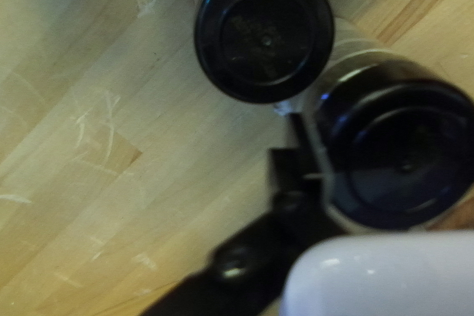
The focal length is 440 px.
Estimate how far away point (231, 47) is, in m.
0.135
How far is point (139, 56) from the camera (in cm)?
24.4
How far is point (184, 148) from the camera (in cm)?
27.1
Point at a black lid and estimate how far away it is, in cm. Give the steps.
Location: (263, 24)
Opposite edges: (202, 2), (325, 64)
Size in the image = √((325 - 202)² + (64 - 2)²) = 138 px
True size ≈ 4.4 cm
Depth = focal length · true size / size in the image = 440 · 4.4 / 138 = 14.0 cm
